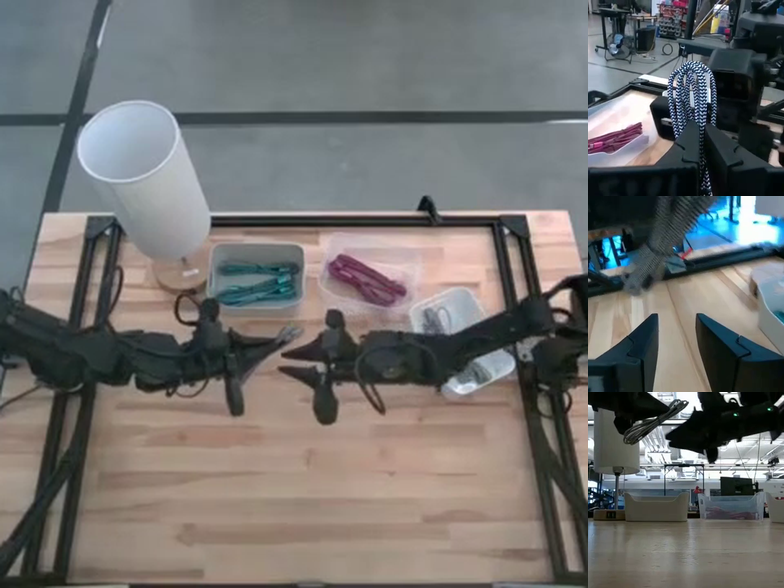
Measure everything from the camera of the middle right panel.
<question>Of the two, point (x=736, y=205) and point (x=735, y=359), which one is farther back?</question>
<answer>Point (x=736, y=205).</answer>
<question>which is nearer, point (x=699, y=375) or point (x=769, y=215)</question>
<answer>Point (x=699, y=375).</answer>
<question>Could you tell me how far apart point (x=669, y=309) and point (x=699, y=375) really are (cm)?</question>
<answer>17.1 centimetres.</answer>
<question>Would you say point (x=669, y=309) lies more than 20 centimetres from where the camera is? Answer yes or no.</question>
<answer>Yes.</answer>
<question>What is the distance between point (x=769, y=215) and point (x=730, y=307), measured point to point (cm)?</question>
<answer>18.1 centimetres.</answer>
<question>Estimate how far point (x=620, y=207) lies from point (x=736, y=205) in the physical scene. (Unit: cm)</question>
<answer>440.9 centimetres.</answer>
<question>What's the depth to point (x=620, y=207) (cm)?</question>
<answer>9.5 centimetres.</answer>
